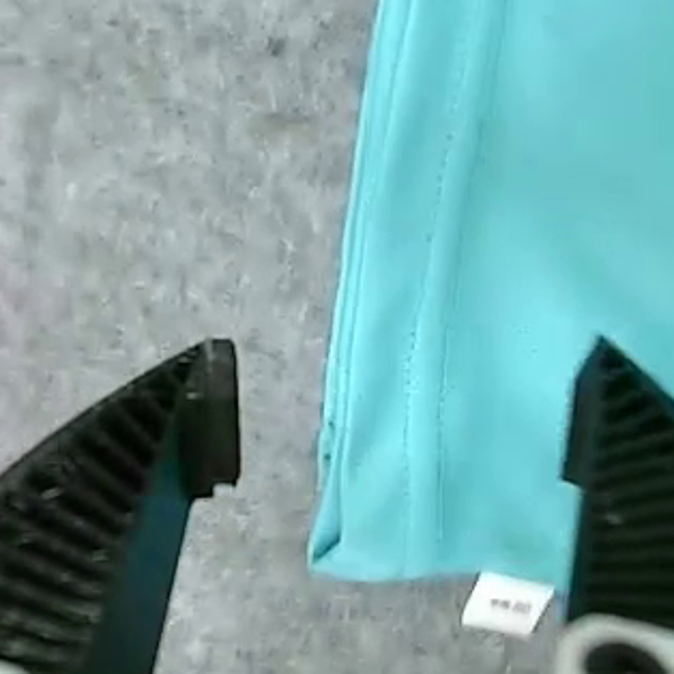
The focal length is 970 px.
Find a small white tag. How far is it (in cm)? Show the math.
Position in the image: (505, 606)
Edges: (470, 597), (542, 613)
Apparent size = √((542 − 470)² + (613 − 597)²) = 74 px
Physical size ≈ 1.5 cm
Distance from the camera = focal length × physical size / apparent size = 970 × 1.5 / 74 = 19.7 cm
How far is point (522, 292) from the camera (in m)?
0.19
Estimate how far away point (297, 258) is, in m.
0.19
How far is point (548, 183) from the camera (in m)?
0.19
